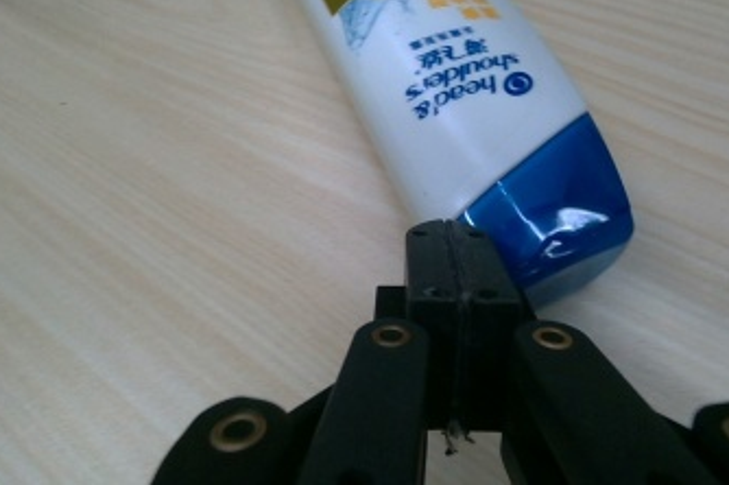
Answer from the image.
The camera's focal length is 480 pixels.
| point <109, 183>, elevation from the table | 0.0 cm |
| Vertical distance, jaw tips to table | 2.5 cm |
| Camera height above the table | 12.9 cm |
